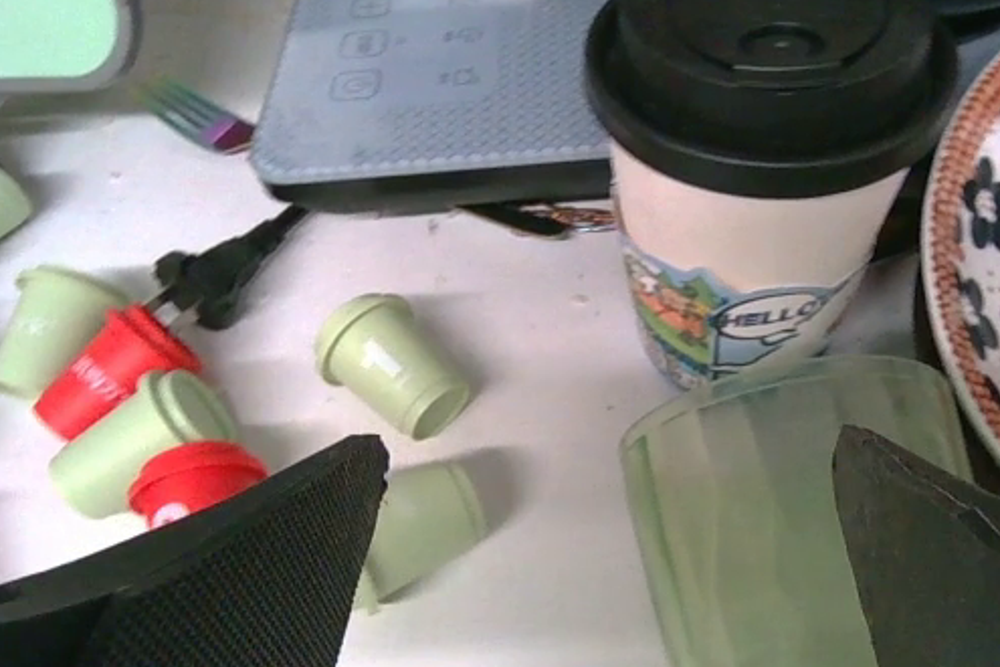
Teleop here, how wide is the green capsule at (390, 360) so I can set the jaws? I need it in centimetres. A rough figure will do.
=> 3 cm wide.
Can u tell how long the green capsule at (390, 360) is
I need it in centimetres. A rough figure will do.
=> It's about 5 cm long.
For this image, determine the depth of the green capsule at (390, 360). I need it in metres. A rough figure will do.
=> 0.24 m or so.
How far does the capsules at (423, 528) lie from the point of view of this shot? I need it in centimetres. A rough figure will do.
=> 21 cm, roughly.
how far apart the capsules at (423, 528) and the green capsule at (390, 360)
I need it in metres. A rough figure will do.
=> 0.06 m
